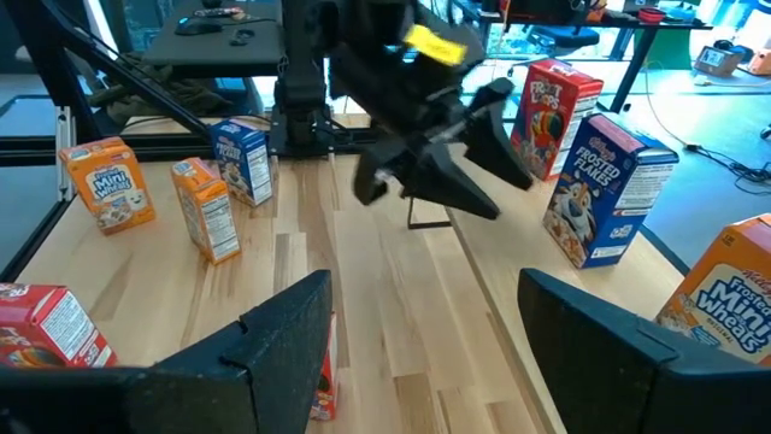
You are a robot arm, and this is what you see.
Where is the orange box at (x=100, y=162) relative to the blue cereal box at (x=619, y=163) in the image, left or right?
[A] right [B] left
[B] left
Destination is the blue cereal box at (x=619, y=163). Moving the orange box at (x=100, y=162) there: closer to the camera or farther from the camera?
[A] farther [B] closer
[B] closer
Is the width of the blue cereal box at (x=619, y=163) over 10 cm?
[A] Yes [B] No
[B] No
